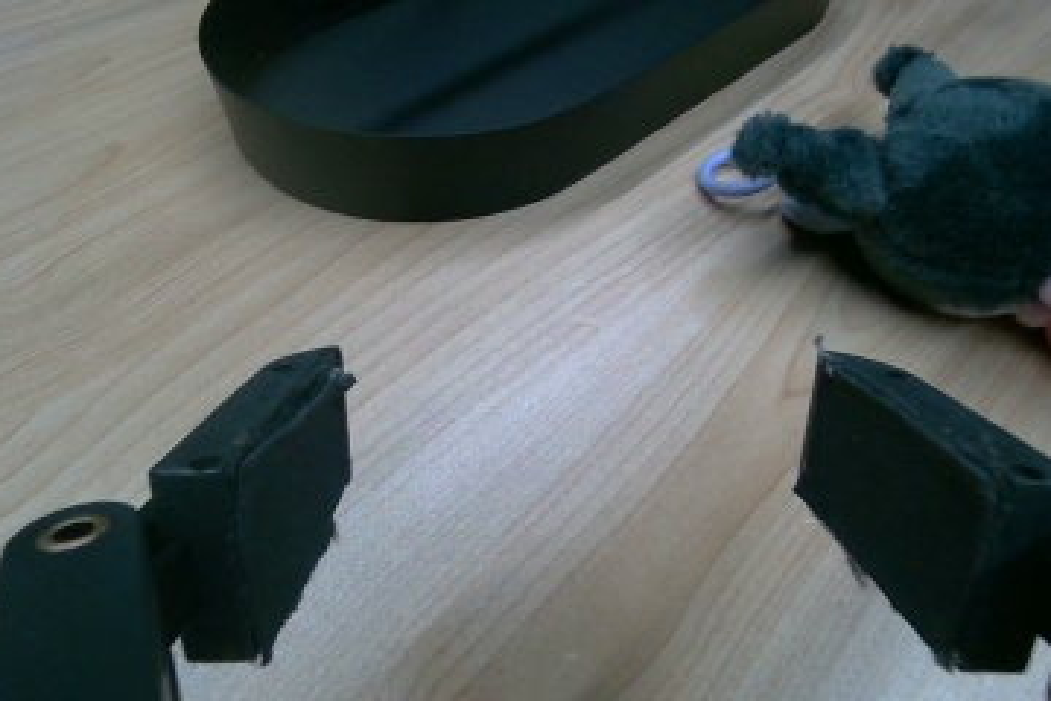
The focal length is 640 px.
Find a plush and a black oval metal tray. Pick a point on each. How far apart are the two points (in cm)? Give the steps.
Plush: pixel (979, 200), depth ≈ 14.9 cm
Black oval metal tray: pixel (416, 109), depth ≈ 23.1 cm
Difference in the image plane ≈ 15.5 cm
Depth difference = 23.1 − 14.9 = 8.2 cm
Total distance = √(difference in the image plane² + depth difference²) = √(15.5² + 8.2²) = 17.5 cm
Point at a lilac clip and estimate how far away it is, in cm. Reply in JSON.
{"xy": [722, 188], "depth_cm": 20.3}
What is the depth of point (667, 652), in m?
0.124
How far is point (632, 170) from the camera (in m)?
0.215
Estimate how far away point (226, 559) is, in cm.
6.9
